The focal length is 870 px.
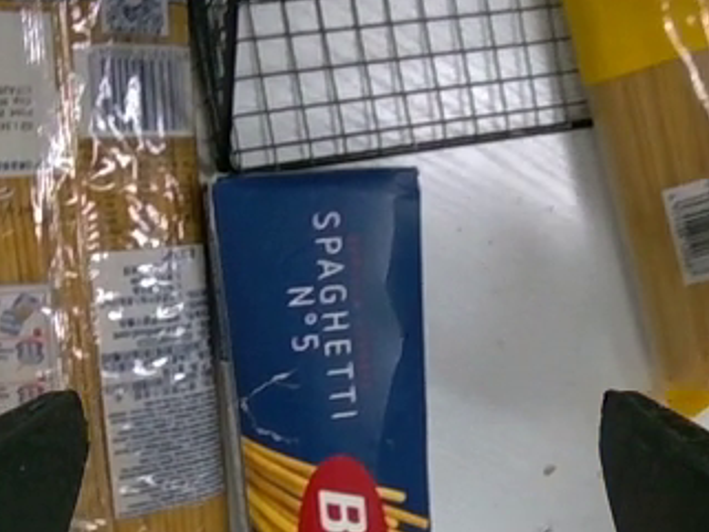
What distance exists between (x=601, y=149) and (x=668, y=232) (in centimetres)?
4.2

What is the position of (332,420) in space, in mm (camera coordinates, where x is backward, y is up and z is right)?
(-283, -51, -7)

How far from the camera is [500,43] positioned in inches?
13.28

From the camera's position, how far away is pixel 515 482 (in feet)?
1.143

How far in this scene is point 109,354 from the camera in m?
0.279

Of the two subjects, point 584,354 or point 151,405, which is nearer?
point 151,405

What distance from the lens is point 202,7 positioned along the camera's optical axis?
30.5cm

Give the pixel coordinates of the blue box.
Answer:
(332, 502)

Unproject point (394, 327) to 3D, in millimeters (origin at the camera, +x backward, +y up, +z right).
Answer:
(-291, -21, 13)

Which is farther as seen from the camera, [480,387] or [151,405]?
[480,387]

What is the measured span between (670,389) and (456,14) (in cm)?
17.4

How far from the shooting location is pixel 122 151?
10.98 inches

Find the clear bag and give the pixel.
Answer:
[89,325]

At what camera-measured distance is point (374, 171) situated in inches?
11.55

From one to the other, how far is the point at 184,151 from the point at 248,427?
9.4cm

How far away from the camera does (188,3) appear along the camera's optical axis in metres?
0.305

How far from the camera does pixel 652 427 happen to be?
12.4 cm

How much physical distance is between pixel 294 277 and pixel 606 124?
140mm
